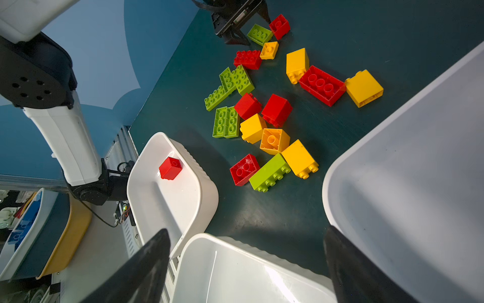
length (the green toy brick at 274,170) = 6.4 cm.
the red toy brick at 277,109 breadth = 4.1 cm.
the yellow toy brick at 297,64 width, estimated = 3.7 cm.
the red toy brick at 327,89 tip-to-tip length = 6.7 cm.
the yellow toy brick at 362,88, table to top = 1.5 cm.
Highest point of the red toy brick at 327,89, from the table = 2.2 cm.
